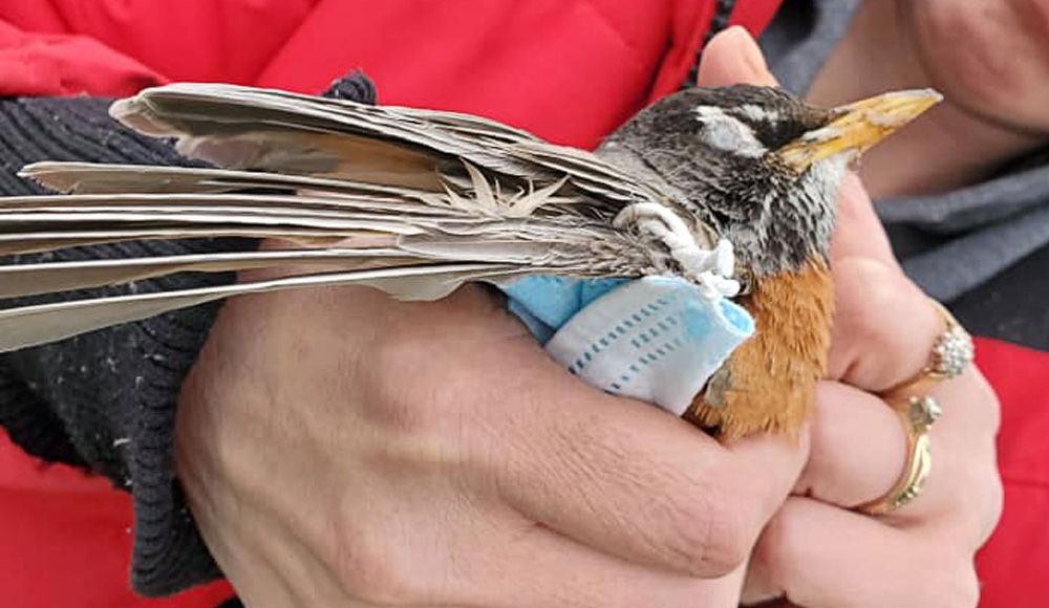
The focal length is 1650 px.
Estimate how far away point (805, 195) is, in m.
0.29
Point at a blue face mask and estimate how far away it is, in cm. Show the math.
Location: (634, 333)
Endpoints: (510, 308), (732, 350)
Size in the image = √((732 - 510)² + (350 - 308)²) = 226 px
True size ≈ 3.4 cm
Distance = focal length · true size / size in the image = 1650 · 3.4 / 226 = 24.8 cm
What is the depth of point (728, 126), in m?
0.29
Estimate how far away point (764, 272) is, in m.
0.28
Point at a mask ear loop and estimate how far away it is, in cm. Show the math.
Location: (685, 247)
Endpoints: (629, 205), (739, 288)
Size in the image = √((739 - 629)² + (288 - 205)²) = 138 px
True size ≈ 2.1 cm
Distance = focal length · true size / size in the image = 1650 · 2.1 / 138 = 25.1 cm
